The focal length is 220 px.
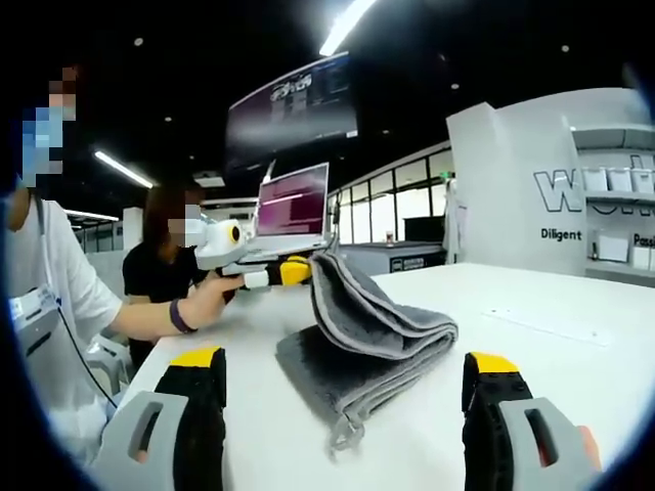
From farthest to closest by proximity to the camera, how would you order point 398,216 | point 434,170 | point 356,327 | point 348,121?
point 398,216
point 434,170
point 348,121
point 356,327

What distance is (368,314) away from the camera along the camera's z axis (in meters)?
0.200

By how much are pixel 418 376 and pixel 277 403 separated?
5.84 inches

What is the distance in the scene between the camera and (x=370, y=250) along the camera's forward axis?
262.9cm

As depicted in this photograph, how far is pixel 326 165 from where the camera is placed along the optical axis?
0.634m

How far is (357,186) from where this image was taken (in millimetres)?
5878

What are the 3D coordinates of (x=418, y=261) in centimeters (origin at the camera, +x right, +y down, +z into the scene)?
(93.8, 6.4, 250.2)

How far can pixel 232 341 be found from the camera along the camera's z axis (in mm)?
298

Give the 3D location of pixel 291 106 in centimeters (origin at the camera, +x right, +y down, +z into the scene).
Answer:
(-16.7, -51.0, 59.9)

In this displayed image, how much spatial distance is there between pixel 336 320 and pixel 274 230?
0.619 metres

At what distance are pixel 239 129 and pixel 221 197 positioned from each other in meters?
5.081

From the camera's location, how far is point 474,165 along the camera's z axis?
2219 millimetres

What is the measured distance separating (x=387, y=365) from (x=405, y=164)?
480.0cm

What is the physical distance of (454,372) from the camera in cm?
19.8

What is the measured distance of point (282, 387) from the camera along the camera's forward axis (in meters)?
0.198

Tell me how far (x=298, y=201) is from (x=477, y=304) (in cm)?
60.4

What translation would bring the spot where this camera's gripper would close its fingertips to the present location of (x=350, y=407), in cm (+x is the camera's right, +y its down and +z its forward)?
(-0.3, 7.1, 2.1)

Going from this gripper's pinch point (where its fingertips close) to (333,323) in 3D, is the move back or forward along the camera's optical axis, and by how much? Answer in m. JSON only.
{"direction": "forward", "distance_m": 0.069}

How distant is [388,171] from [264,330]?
16.710 feet

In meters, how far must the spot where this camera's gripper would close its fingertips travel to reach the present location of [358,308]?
0.078

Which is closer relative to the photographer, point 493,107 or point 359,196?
point 493,107

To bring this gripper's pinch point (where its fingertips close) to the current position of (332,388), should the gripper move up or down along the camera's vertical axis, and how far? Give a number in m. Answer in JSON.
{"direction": "down", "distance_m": 0.063}

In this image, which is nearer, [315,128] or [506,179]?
[315,128]

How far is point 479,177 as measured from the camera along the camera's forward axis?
219.9 cm

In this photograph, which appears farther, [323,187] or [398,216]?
[398,216]

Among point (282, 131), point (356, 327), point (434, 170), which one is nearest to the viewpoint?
point (356, 327)

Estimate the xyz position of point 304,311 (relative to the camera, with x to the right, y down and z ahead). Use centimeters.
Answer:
(-7.6, 11.9, 45.1)
